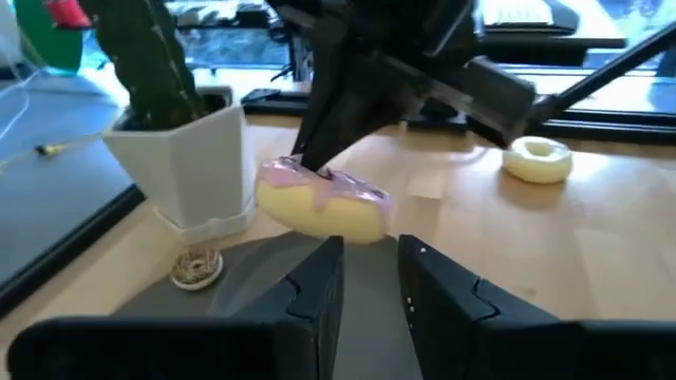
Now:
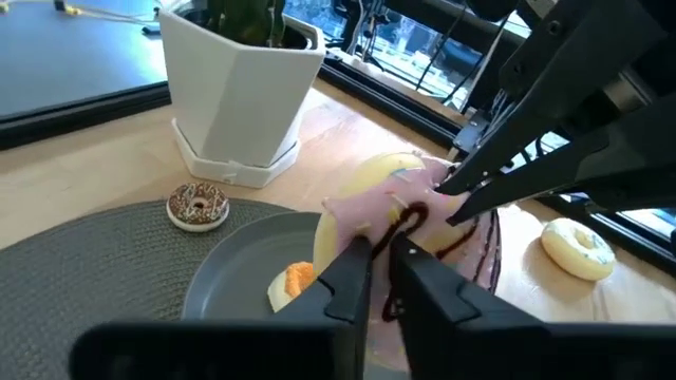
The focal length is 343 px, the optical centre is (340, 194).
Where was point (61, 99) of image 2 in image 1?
[64, 232]
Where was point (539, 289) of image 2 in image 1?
[513, 208]
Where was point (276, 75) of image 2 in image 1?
[208, 140]
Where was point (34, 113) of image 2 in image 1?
[47, 252]
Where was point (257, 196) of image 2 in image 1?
[245, 238]
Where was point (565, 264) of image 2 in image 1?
[530, 177]
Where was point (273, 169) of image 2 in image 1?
[247, 211]
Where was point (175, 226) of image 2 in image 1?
[184, 290]
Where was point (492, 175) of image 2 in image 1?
moved
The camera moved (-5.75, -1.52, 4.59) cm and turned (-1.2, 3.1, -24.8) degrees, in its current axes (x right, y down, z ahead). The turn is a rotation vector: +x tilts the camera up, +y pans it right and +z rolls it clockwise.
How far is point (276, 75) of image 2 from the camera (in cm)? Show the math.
In image 1: (208, 140)
Lens distortion: small
Corrected for the turn = (208, 140) rotated by (1.2, -3.1, 24.8) degrees = (224, 76)
Shift in x = 224 − 276 = -52 px
Pixels from centre = 224 − 340 = -116 px
Depth = (focal length × move right − pixels from centre × move ahead) / shift = (343 × (-5.75) − (-116) × 4.59) / (-52) = (-1972.25 − (-532.44)) / (-52) = -1439.81 / (-52) = 27.7 cm
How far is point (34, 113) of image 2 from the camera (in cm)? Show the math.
In image 1: (47, 252)
Lens distortion: small
Corrected for the turn = (47, 252) rotated by (1.2, -3.1, 24.8) degrees = (18, 109)
Shift in x = 18 − 34 = -16 px
Pixels from centre = 18 − 340 = -322 px
Depth = (focal length × move right − pixels from centre × move ahead) / shift = (343 × (-5.75) − (-322) × 4.59) / (-16) = (-1972.25 − (-1477.98)) / (-16) = -494.27 / (-16) = 30.9 cm
